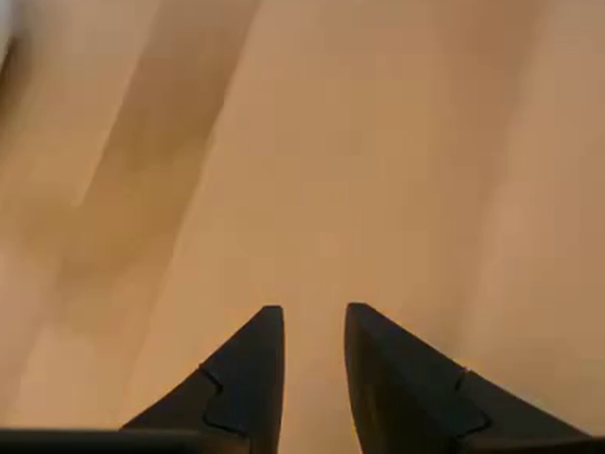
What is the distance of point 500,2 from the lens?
16.0cm

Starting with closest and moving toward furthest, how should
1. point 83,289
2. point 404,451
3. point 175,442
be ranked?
1. point 175,442
2. point 404,451
3. point 83,289

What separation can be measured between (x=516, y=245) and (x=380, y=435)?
84 millimetres

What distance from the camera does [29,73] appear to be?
228mm

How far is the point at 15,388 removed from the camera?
175 mm

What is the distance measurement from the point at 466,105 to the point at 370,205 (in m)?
0.039

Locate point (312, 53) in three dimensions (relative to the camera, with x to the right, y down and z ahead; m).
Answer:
(0.003, -0.059, 0.178)

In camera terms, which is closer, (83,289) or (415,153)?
(415,153)

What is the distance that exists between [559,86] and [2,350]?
204 mm

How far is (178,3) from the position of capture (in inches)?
8.21

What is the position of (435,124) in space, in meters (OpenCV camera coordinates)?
(0.038, -0.030, 0.155)

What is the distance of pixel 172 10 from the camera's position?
208mm

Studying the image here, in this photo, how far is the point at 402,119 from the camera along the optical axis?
0.520 ft

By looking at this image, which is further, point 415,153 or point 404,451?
point 415,153

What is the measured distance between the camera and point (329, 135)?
165 millimetres

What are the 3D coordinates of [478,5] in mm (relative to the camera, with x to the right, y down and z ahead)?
(53, -67, 162)

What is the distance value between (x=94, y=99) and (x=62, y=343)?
100 millimetres

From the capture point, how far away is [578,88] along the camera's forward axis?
0.474 ft

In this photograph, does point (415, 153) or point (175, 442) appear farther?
point (415, 153)

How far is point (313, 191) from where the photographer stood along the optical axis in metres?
0.160

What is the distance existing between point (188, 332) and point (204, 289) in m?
0.014

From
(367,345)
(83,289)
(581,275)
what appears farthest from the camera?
(83,289)

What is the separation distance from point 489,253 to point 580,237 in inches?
0.82
